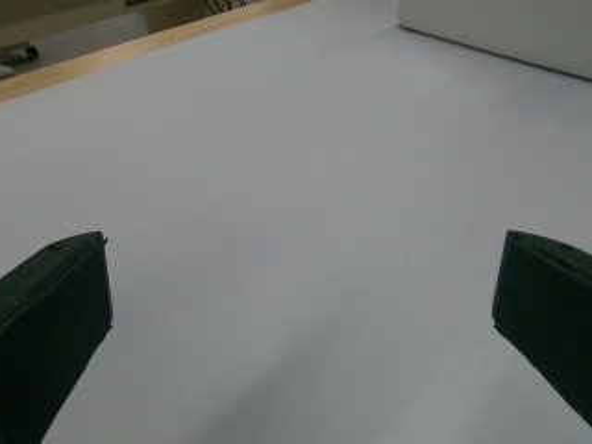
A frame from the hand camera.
Query: Along the viewing direction, how far away is pixel [507, 195]? Use a full sentence.
Result: Pixel [507, 195] is at a depth of 24.6 centimetres.
Query: What's the range from the camera to pixel [139, 143]? Use a full sentence.
Result: The distance from the camera to pixel [139, 143] is 27.1 centimetres.
Query: Who is nearer to the camera, pixel [65, 232] or pixel [320, 110]? Use a full sentence.
Result: Comparing how far pixel [65, 232] and pixel [320, 110] are from the camera, the nearer is pixel [65, 232].
